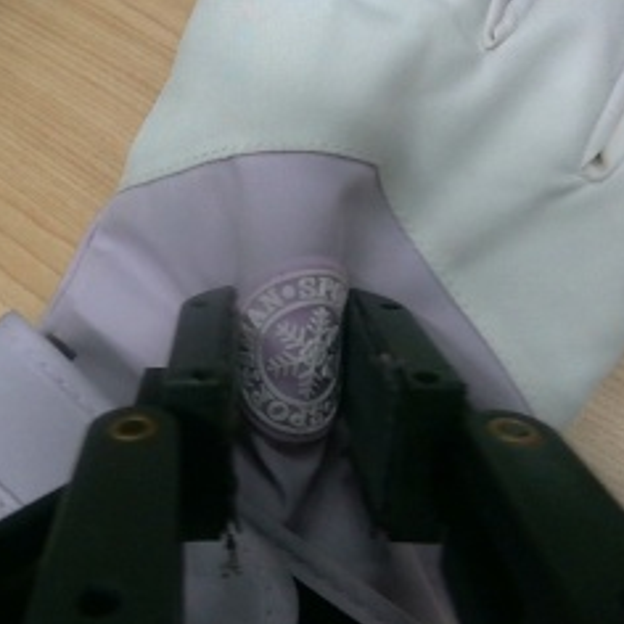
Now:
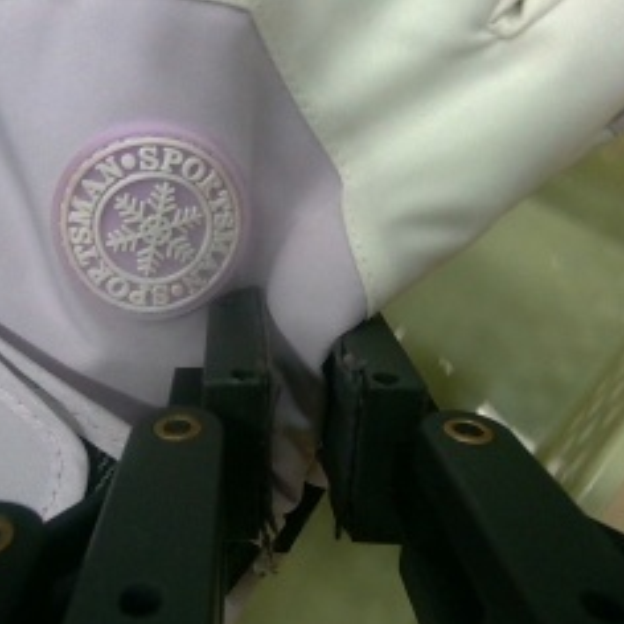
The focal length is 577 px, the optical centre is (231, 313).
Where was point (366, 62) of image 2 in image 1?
moved
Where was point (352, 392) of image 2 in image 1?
on the gripper
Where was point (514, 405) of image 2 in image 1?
out of view
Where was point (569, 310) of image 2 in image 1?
out of view
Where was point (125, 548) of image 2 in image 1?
on the gripper
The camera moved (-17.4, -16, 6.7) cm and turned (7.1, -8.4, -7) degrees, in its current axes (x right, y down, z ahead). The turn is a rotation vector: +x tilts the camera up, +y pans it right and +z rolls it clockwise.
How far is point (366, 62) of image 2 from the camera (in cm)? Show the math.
Match in image 1: it moved, so can't triangulate
Estimated depth ≈ 8.2 cm
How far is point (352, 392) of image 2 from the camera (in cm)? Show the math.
Match in image 1: it moves with the camera, so can't triangulate
Estimated depth ≈ 7.9 cm
